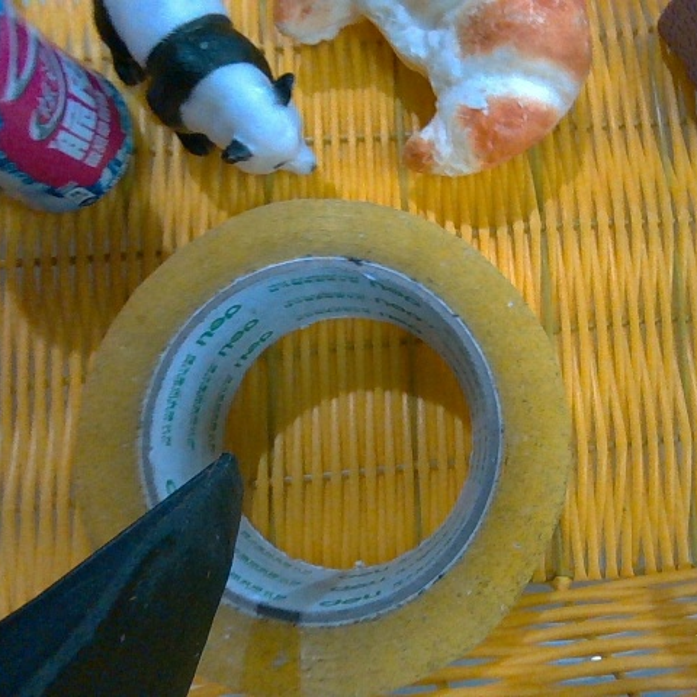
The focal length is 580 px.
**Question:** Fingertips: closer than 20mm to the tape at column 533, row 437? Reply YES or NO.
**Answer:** NO

